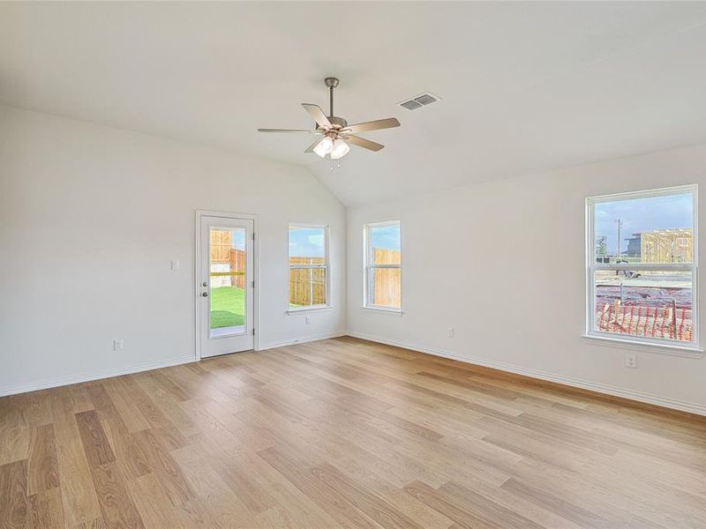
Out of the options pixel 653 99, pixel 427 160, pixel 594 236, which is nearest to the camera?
pixel 653 99

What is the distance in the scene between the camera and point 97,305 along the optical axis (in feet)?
14.3

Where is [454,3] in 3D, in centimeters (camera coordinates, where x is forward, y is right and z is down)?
(229, 62, -159)

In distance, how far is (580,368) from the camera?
4.15 metres

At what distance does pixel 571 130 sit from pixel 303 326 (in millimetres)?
4624

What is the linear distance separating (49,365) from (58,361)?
0.08 m

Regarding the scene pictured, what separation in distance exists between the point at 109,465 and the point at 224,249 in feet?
10.9

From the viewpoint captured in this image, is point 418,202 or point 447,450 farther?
point 418,202

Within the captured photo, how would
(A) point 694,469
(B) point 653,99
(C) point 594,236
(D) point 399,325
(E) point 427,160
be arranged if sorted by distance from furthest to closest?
1. (D) point 399,325
2. (E) point 427,160
3. (C) point 594,236
4. (B) point 653,99
5. (A) point 694,469

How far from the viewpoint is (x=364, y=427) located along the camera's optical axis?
315 centimetres

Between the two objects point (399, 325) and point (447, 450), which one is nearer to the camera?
point (447, 450)

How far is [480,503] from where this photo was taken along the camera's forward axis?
85.0 inches

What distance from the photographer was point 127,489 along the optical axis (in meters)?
2.27

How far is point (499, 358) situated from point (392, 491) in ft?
10.00

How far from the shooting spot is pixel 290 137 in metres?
4.78

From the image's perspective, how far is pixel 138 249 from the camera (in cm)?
465

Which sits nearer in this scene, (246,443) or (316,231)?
(246,443)

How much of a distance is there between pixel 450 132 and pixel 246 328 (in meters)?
3.92

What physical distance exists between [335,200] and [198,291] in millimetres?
2904

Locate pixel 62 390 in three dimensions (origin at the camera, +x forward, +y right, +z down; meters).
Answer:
(3.99, -3.12, 1.35)

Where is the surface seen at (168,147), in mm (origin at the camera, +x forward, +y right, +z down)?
(4879, -2418, -1530)

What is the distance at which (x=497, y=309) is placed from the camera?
16.0 ft

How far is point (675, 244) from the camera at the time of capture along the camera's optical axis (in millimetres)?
3626
